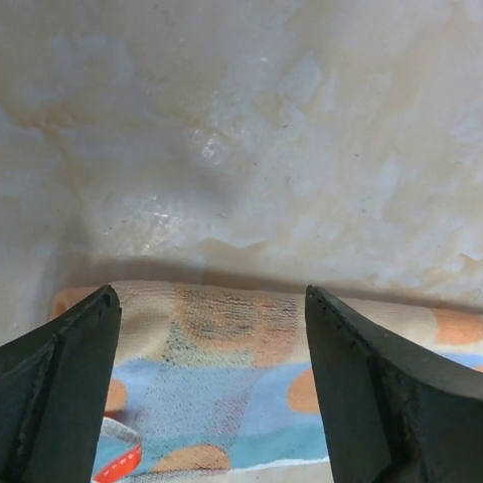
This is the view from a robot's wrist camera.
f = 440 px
How far are the tips of the gripper jaws from the cloth located at column 214, row 394?
3.2 in
